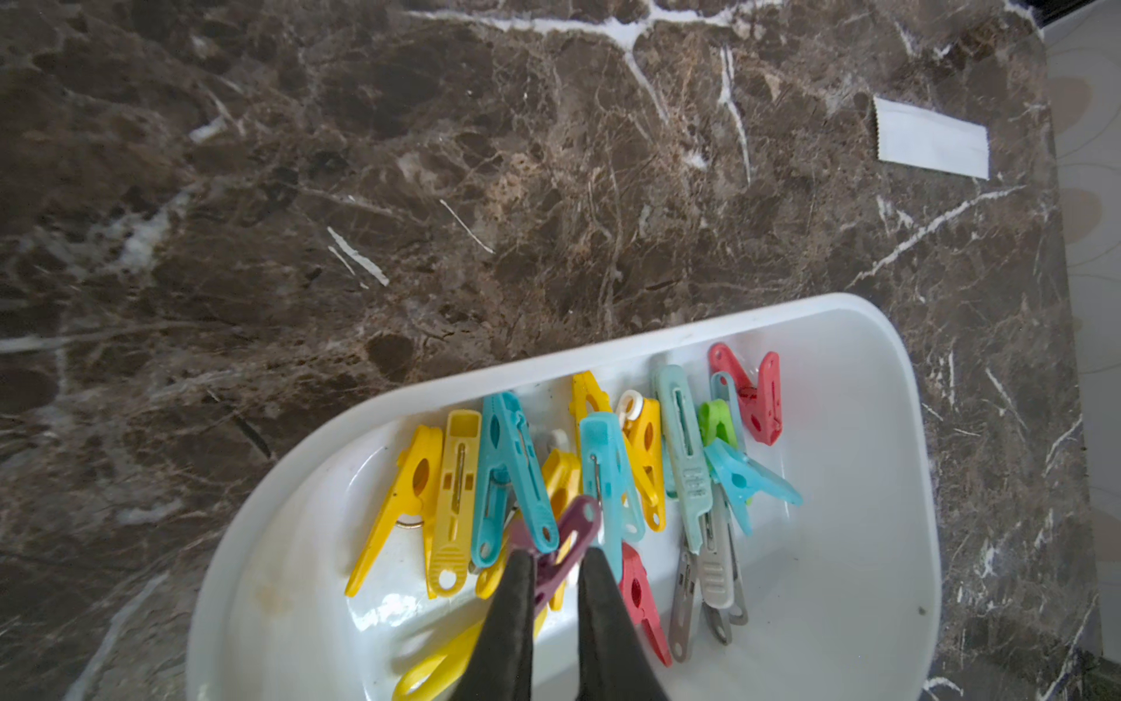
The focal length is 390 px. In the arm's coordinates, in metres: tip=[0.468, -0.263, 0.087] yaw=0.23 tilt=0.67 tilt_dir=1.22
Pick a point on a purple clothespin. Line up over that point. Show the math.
Purple clothespin: pixel (575, 527)
Spot straight below the gripper: (506, 520)
Offset right in the image ≈ 0.020 m
Offset up in the image ≈ -0.002 m
Image right, in the arm's axes = (cos(yaw), sin(yaw)) = (cos(0.23), sin(0.23)) = (0.974, 0.228)
Image up, in the arm's axes = (-sin(yaw), cos(yaw)) = (-0.228, 0.974)
Move = offset right × image right + offset up × image up = 0.020 × (0.974, 0.228) + (-0.002) × (-0.228, 0.974) = (0.020, 0.003) m
New position = tip + move = (0.468, -0.263) + (0.020, 0.003) = (0.488, -0.260) m
Length of the move = √(0.020² + 0.003²) = 0.02022 m
Lined up already (within 0.02 m)? 0.02022 ≥ 0.02, so no
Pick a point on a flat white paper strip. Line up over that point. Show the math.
Flat white paper strip: pixel (932, 140)
Spot straight below the gripper: (506, 520)
Offset right in the image ≈ 0.333 m
Offset up in the image ≈ 0.210 m
Image right, in the arm's axes = (cos(yaw), sin(yaw)) = (cos(0.23), sin(0.23)) = (0.974, 0.228)
Image up, in the arm's axes = (-sin(yaw), cos(yaw)) = (-0.228, 0.974)
Move = offset right × image right + offset up × image up = 0.333 × (0.974, 0.228) + 0.210 × (-0.228, 0.974) = (0.276, 0.280) m
New position = tip + move = (0.468, -0.263) + (0.276, 0.280) = (0.744, 0.017) m
Length of the move = √(0.276² + 0.280²) = 0.393 m
Lined up already (within 0.02 m)? 0.393 ≥ 0.02, so no
